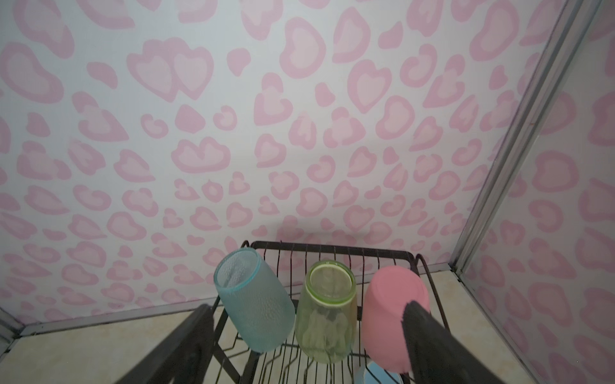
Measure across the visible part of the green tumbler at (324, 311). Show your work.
Physical size ≈ 7.2 cm
Endpoints: (297, 309), (357, 314)
Size in pixels = sqrt((357 - 297)^2 + (314 - 309)^2) = 60 px
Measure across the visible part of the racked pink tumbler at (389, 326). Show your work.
Physical size ≈ 10.9 cm
Endpoints: (378, 364), (407, 269)
Size in pixels = sqrt((407 - 378)^2 + (364 - 269)^2) = 99 px
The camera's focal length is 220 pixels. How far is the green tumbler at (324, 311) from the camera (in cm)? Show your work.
Distance from the camera = focal length * physical size / size in pixels = 220 * 7.2 / 60 = 26.4 cm
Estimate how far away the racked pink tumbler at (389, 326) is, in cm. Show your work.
Distance from the camera = focal length * physical size / size in pixels = 220 * 10.9 / 99 = 24.2 cm
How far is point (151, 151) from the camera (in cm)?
37.6
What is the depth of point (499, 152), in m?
0.444
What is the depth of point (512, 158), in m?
0.423
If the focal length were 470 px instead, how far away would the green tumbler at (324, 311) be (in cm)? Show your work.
Distance from the camera = focal length * physical size / size in pixels = 470 * 7.2 / 60 = 56.4 cm
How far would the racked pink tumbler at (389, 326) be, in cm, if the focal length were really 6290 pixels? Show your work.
Distance from the camera = focal length * physical size / size in pixels = 6290 * 10.9 / 99 = 692.5 cm
